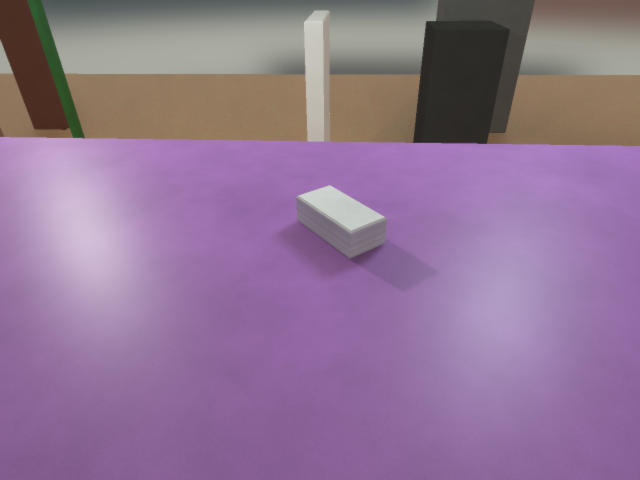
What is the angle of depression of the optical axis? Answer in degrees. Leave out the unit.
33

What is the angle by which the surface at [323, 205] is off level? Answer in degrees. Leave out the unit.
1

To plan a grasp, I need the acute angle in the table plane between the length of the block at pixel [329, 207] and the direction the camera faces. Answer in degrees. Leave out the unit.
35

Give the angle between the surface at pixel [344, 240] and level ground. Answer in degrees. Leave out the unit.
90

